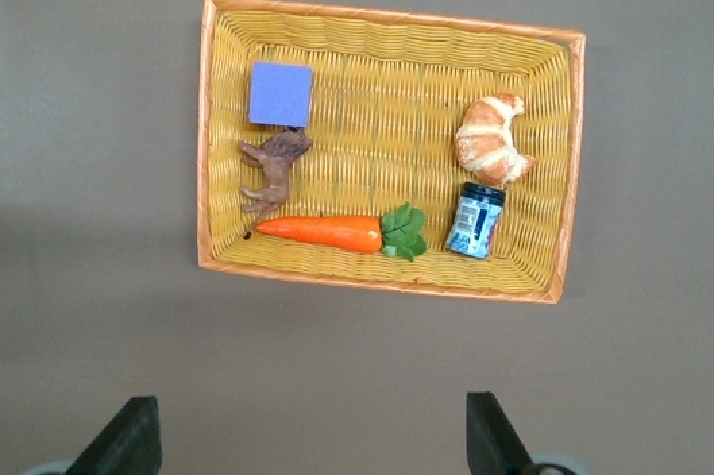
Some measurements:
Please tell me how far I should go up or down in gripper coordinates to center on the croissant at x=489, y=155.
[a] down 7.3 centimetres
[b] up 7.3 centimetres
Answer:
[b]
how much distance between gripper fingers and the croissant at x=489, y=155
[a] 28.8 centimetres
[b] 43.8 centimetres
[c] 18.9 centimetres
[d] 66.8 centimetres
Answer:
[b]
